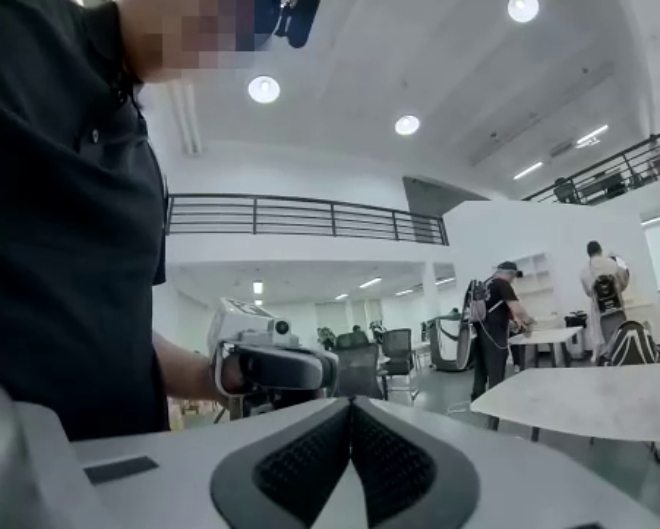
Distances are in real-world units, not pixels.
From the point at (303,183) to the point at (517,285) it is 491 cm.
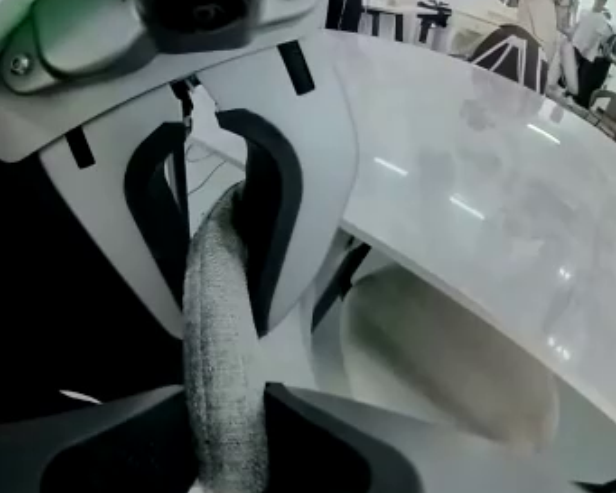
From the point at (344,44) to the point at (374,181) it is 54 cm.
